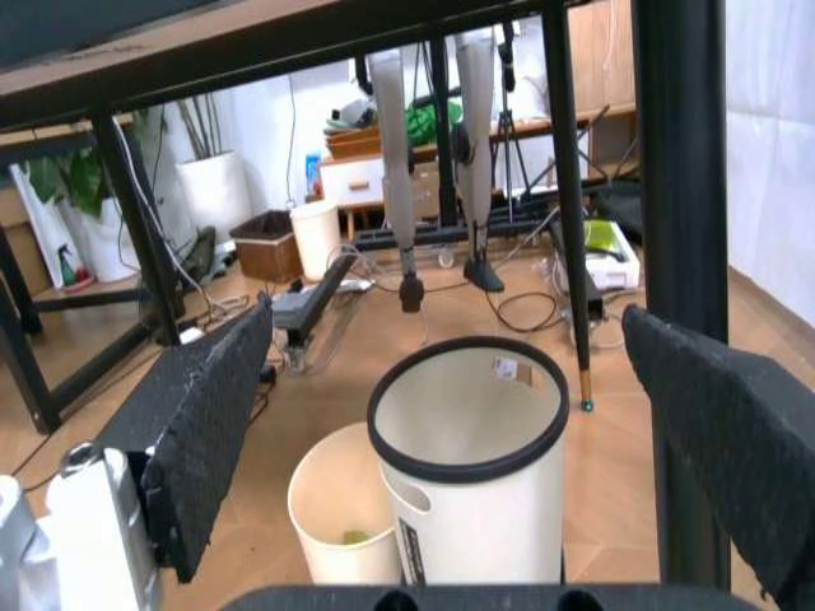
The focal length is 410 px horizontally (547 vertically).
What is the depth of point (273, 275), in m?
2.187
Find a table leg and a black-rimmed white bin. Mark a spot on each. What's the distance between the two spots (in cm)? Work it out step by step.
Table leg: at (567, 126), depth ≈ 82.9 cm
Black-rimmed white bin: at (467, 416), depth ≈ 58.5 cm
Difference in the image plane ≈ 45.6 cm
Depth difference = 82.9 − 58.5 = 24.4 cm
Distance = √(difference in the image plane² + depth difference²) = √(45.6² + 24.4²) = 51.7 cm
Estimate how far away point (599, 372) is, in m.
1.194
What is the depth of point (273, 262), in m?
2.146
